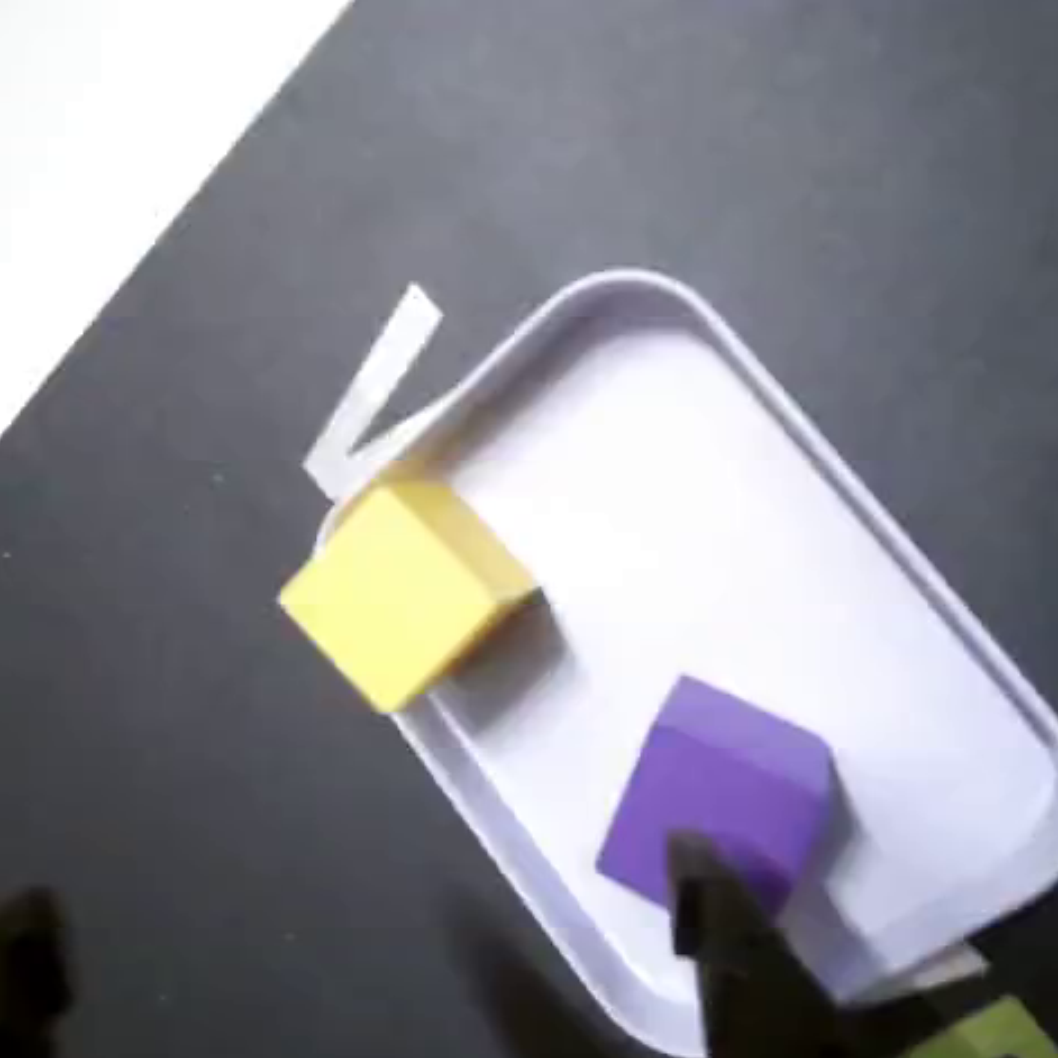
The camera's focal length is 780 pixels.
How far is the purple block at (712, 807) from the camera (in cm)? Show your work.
Actual size: about 2.9 cm
Edges: (632, 771), (816, 855)
Size in pixels = sqrt((816 - 632)^2 + (855 - 771)^2) = 202 px
Distance = focal length * actual size / size in pixels = 780 * 2.9 / 202 = 11.2 cm
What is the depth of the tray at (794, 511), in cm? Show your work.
Actual size: about 9.2 cm
Edges: (489, 850), (890, 517)
Size in pixels = sqrt((890 - 489)^2 + (850 - 517)^2) = 521 px
Distance = focal length * actual size / size in pixels = 780 * 9.2 / 521 = 13.8 cm
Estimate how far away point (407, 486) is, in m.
0.137
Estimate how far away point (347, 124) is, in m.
0.145
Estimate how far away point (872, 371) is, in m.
0.131
